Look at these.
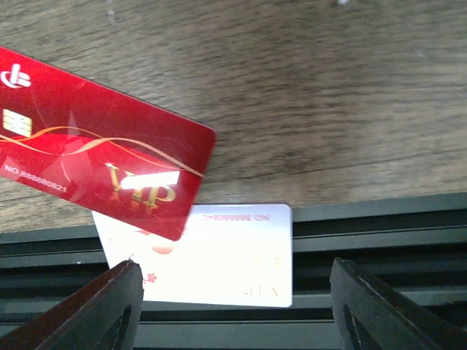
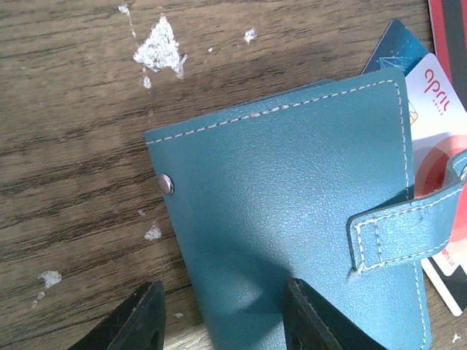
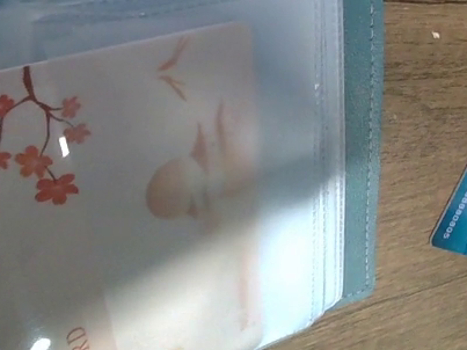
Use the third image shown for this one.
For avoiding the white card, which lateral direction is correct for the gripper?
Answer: right
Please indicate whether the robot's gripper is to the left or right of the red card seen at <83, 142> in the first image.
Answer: right
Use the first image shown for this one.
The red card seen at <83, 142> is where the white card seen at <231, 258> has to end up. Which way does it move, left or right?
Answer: left
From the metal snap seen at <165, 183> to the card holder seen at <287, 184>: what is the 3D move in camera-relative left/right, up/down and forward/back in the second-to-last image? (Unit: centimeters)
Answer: 4 to the right, then 0 down, then 0 forward
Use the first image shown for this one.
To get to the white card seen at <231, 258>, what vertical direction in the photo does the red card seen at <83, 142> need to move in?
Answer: down
